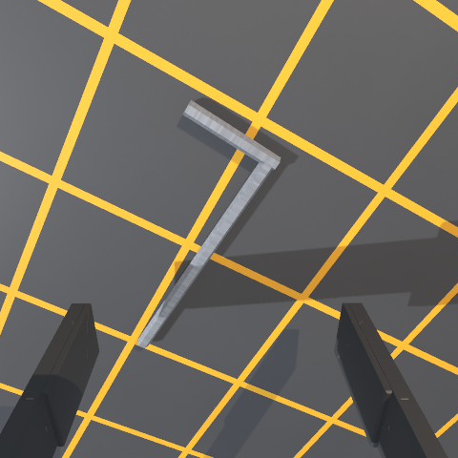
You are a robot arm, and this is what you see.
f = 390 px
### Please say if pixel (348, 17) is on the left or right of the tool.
right

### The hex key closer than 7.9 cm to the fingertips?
yes

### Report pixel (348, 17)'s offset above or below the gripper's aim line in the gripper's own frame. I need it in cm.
8.3 cm up

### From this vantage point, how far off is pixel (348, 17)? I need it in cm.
around 9.9 cm

